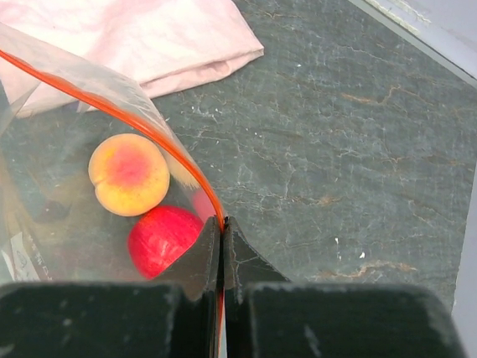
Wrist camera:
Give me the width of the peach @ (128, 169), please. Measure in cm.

7.3 cm

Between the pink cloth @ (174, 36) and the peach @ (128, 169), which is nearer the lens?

The peach

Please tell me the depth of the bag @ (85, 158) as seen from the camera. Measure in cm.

35.8 cm

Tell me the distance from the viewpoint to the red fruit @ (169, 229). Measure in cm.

32.0 cm

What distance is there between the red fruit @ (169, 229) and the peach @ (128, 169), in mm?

71 mm

